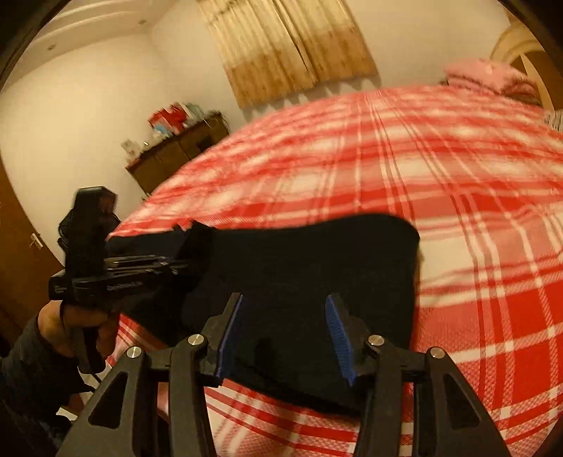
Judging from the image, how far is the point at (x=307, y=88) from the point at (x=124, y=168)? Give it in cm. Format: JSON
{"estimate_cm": 199.5}

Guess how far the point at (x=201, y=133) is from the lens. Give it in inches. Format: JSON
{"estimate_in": 77.7}

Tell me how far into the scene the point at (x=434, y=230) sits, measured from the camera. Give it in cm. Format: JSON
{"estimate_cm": 15.0}

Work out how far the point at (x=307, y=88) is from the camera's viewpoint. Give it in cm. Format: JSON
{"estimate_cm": 166.6}

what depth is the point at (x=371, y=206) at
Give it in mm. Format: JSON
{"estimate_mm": 205}

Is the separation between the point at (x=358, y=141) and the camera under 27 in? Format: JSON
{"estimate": true}

